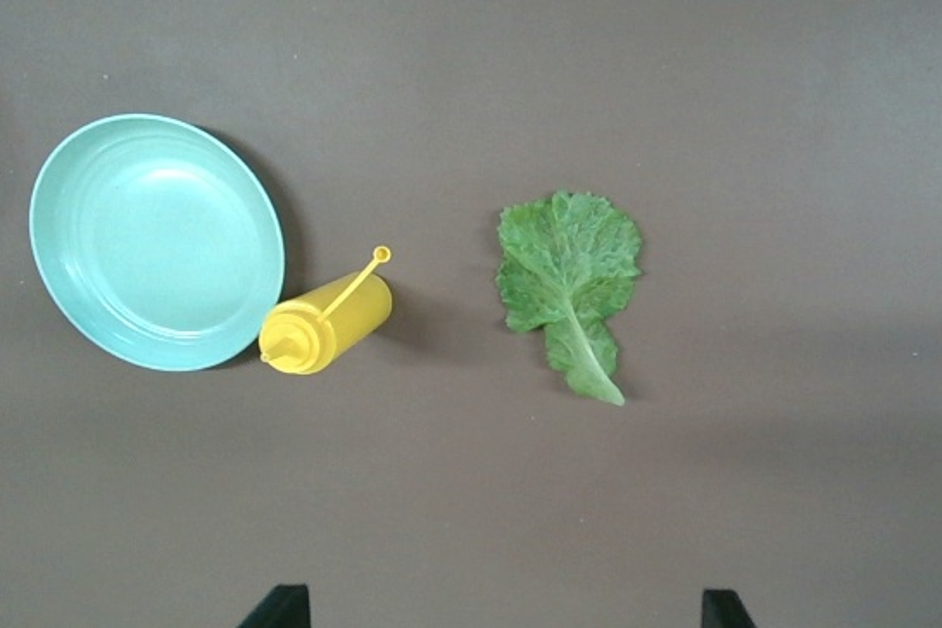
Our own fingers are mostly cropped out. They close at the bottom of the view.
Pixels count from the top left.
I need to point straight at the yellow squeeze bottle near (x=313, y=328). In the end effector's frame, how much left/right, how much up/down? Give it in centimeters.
13.3 centimeters to the left and 5.2 centimeters up

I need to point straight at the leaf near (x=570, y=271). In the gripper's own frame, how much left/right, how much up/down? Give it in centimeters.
2.5 centimeters to the right and 8.8 centimeters up

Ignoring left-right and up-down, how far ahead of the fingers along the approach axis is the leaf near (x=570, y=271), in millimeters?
365 millimeters

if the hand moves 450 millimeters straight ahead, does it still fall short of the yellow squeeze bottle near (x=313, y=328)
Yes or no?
No

